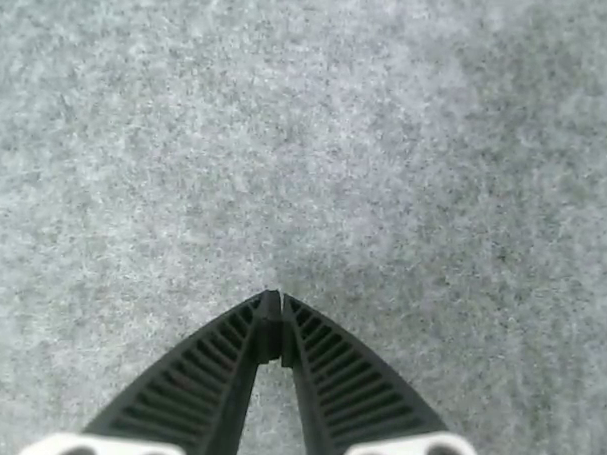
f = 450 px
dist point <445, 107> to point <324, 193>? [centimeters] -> Somewhere around 4.8cm.
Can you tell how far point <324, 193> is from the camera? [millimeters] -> Maybe 143mm.
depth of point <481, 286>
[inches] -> The camera is 5.4in from point <481, 286>.
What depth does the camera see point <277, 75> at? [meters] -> That's 0.148m.
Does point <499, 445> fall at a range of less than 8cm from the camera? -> No.
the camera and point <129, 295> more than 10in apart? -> No.
